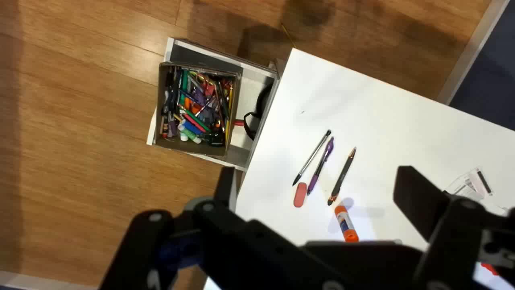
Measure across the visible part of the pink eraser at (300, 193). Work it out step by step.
Actual size ≈ 5.8 cm
Endpoints: (297, 207), (303, 182)
Apparent size = √((303 - 297)² + (207 - 182)²) = 26 px
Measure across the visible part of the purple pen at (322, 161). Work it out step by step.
Actual size ≈ 13.8 cm
Endpoints: (308, 194), (333, 138)
Apparent size = √((333 - 308)² + (194 - 138)²) = 61 px
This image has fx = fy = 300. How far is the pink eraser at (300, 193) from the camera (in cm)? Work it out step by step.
Distance = focal length · actual size / apparent size = 300 · 5.8 / 26 = 66.9 cm
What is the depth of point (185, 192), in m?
1.518
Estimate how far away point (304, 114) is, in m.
0.593
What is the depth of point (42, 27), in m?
1.257
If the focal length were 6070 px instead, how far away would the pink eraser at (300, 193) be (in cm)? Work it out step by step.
Distance = focal length · actual size / apparent size = 6070 · 5.8 / 26 = 1354.1 cm
